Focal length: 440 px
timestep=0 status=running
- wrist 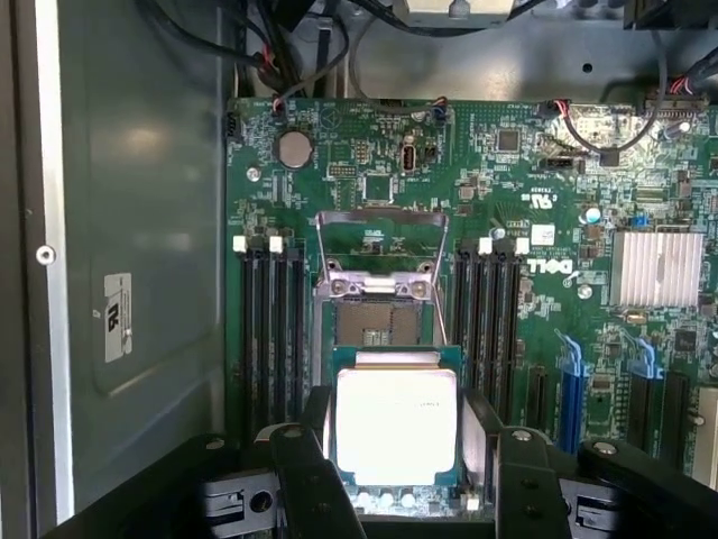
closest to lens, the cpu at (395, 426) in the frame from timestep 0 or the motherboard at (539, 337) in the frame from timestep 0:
cpu
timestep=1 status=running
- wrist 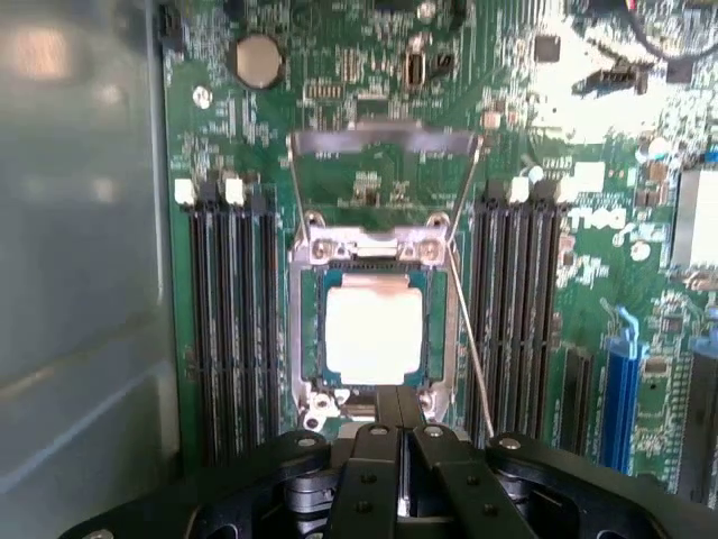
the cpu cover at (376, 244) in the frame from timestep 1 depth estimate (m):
0.19
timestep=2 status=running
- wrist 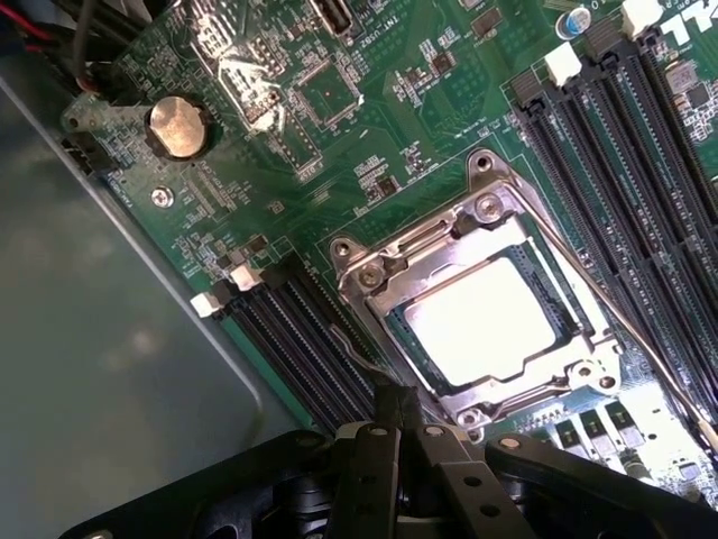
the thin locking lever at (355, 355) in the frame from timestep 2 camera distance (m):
0.17
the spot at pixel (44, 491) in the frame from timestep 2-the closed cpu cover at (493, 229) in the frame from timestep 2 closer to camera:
closed cpu cover at (493, 229) in the frame from timestep 2
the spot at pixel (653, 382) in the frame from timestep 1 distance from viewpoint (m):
0.21
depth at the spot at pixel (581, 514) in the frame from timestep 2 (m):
0.08
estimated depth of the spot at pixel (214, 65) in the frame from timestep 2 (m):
0.14
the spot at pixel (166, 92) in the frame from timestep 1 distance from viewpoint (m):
0.19
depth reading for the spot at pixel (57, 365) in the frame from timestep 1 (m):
0.13
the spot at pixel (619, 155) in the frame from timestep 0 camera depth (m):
0.25
